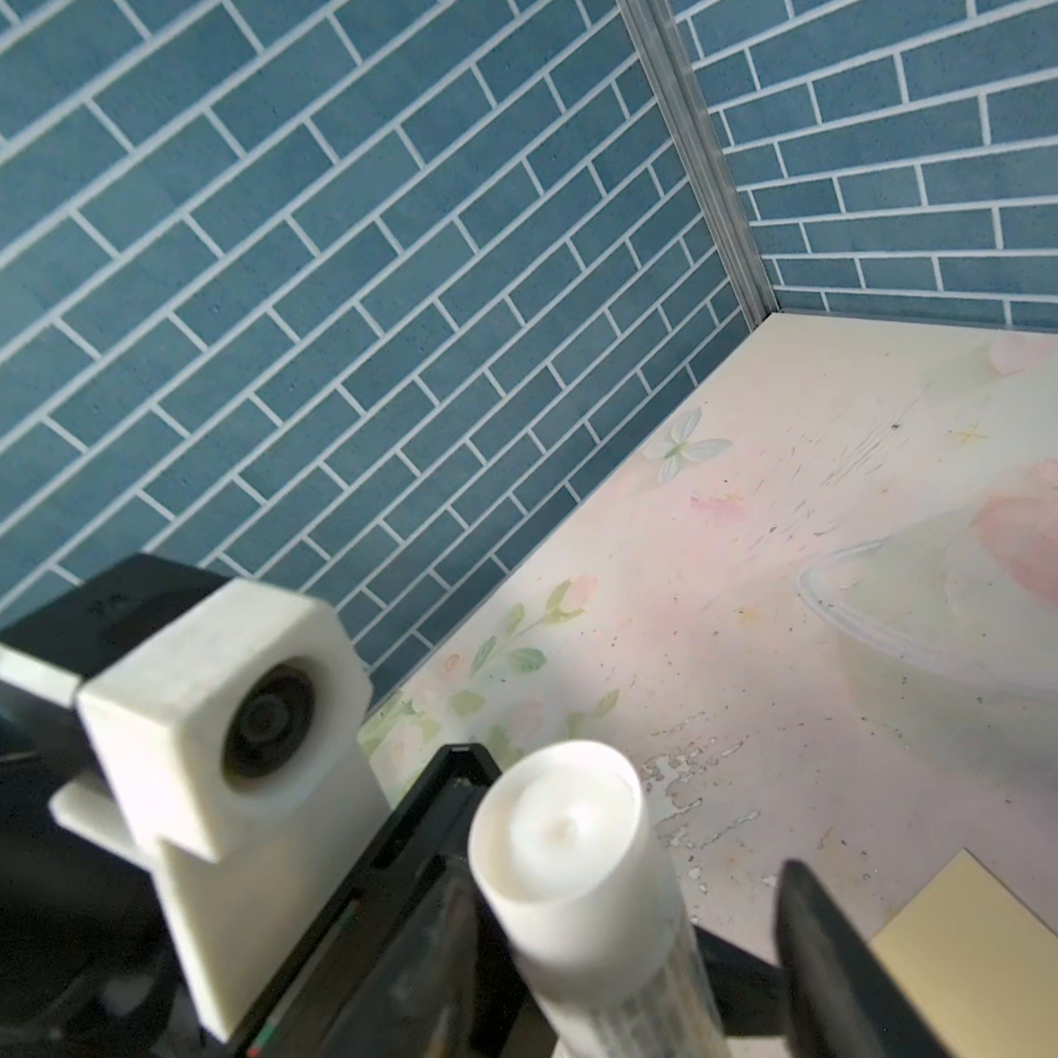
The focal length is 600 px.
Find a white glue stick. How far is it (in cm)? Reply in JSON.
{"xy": [576, 879], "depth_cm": 7.3}
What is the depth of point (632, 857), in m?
0.075
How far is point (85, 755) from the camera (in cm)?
9.0
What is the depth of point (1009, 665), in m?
0.353
